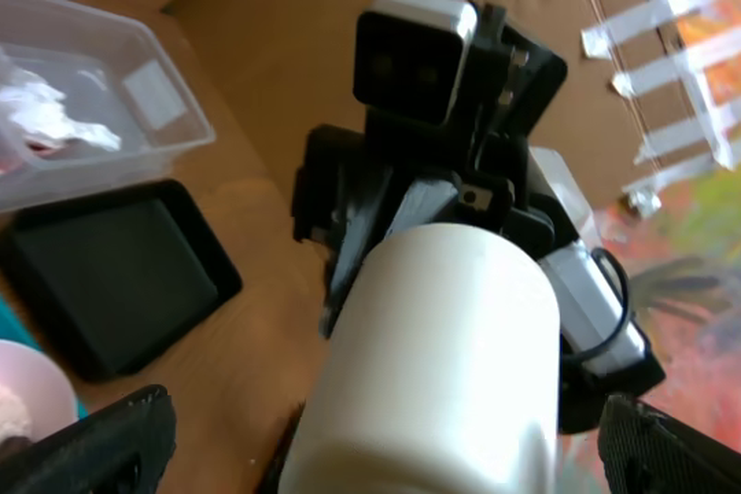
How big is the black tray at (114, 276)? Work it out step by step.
Actual size ~ 19.5 cm
Opposite edges: (73, 200), (170, 345)
Size in pixels = sqrt((170 - 73)**2 + (345 - 200)**2) = 174 px
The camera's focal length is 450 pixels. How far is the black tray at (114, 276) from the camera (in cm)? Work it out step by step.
Distance = focal length * actual size / size in pixels = 450 * 19.5 / 174 = 50.4 cm
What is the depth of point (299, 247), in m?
0.976
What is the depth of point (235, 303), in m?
0.686
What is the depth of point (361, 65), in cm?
17.3
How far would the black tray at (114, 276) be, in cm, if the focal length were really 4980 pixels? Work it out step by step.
Distance = focal length * actual size / size in pixels = 4980 * 19.5 / 174 = 558.1 cm
